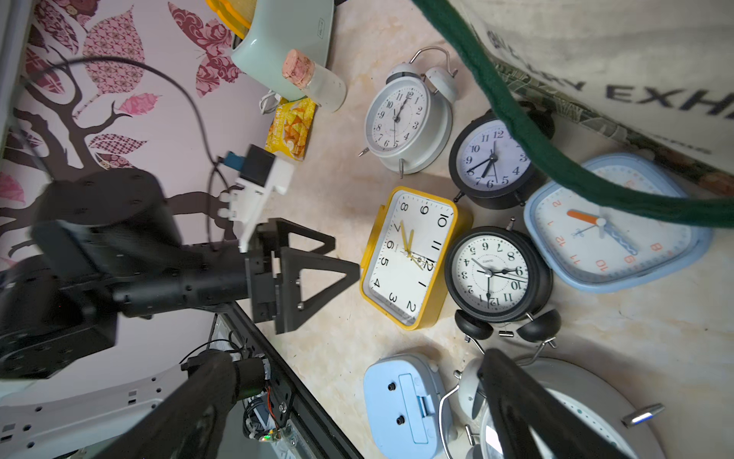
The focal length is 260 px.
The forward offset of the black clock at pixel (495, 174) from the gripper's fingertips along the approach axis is 19.2 cm.
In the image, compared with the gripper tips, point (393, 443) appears lower.
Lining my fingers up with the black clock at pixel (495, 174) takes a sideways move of 13.8 cm right.
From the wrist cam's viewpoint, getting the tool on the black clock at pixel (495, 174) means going up.
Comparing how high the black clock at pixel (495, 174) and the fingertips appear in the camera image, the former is higher.
